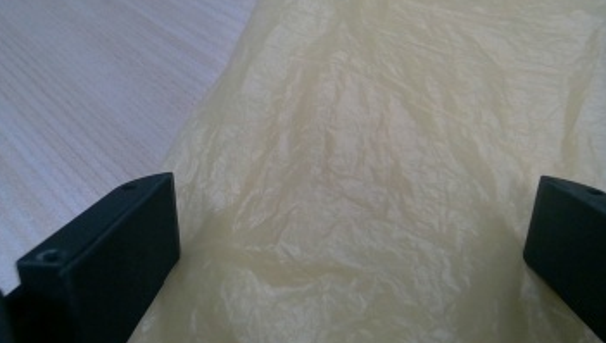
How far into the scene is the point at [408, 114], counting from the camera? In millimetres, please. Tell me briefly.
The depth is 118 mm.
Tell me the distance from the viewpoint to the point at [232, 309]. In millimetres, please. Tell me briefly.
94 mm, roughly.
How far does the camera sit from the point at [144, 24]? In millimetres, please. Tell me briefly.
I'd estimate 135 mm.
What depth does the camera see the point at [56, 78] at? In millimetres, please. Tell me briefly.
Maybe 125 mm.
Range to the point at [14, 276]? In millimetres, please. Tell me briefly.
The camera is 96 mm from the point at [14, 276].
